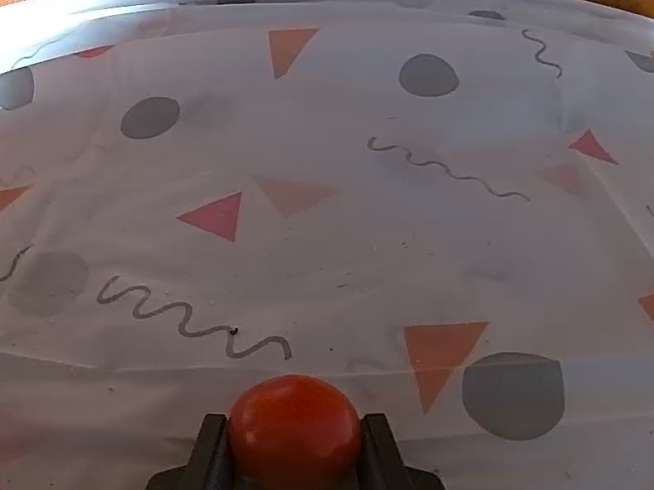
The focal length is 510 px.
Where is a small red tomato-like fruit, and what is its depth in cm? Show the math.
Position in the image: (293, 431)
Opposite edges: (248, 389), (339, 479)
Size in the image = √((339 - 248)² + (479 - 389)²) = 128 px
Actual size ≈ 2.9 cm
Depth = focal length × actual size / size in the image = 510 × 2.9 / 128 = 11.6 cm
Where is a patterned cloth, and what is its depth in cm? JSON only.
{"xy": [620, 296], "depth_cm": 14.7}
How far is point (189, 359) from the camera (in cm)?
14.1
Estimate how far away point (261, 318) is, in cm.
15.0
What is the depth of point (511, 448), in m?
0.12
